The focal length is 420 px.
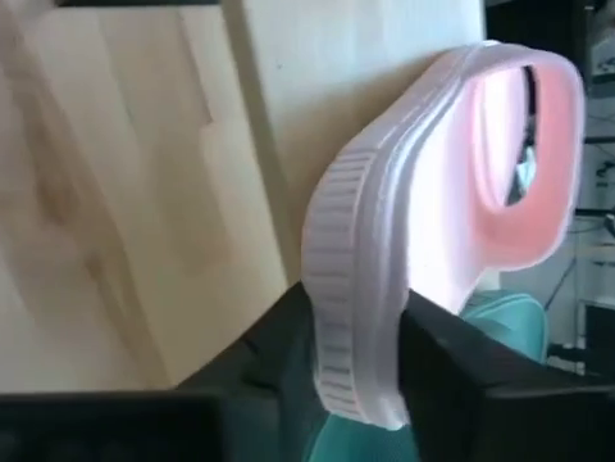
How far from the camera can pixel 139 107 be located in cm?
25.7

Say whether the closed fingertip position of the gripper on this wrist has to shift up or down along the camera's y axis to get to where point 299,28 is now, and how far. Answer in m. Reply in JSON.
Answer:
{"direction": "up", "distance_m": 0.093}

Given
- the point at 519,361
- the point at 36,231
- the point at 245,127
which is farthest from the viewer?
the point at 245,127

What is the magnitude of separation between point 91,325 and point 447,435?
232 millimetres

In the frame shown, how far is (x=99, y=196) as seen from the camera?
24.5 cm

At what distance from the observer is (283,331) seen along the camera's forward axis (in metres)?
0.08

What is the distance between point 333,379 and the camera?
0.10m

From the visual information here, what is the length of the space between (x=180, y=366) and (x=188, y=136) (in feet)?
0.51

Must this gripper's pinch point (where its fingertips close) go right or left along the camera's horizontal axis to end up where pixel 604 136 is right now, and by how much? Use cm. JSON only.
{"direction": "right", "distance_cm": 184.8}

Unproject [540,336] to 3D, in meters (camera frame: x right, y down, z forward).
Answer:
(0.156, 0.071, 0.275)

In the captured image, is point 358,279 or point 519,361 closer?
point 519,361

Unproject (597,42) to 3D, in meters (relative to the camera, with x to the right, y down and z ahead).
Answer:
(1.617, -1.046, 2.252)

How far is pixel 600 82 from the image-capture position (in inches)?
93.21

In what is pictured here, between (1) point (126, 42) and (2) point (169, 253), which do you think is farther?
(2) point (169, 253)

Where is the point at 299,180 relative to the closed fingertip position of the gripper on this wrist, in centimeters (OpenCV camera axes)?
(-1.7, -3.7, 4.8)

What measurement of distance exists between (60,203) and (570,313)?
4.76 m

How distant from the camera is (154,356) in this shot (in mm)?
276

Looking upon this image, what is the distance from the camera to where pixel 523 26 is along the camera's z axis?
2071 millimetres

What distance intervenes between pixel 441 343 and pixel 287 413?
0.03 metres

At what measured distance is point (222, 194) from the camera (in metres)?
0.30

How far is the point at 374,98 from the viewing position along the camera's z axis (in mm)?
188

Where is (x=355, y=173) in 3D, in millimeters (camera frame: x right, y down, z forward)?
(12, -14, 104)

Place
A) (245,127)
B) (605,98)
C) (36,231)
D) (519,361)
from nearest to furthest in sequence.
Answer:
(519,361) → (36,231) → (245,127) → (605,98)

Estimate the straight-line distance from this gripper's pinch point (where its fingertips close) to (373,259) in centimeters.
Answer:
1.9

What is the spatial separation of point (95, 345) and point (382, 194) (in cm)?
22.1

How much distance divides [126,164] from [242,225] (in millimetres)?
95

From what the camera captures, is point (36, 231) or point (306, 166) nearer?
point (306, 166)
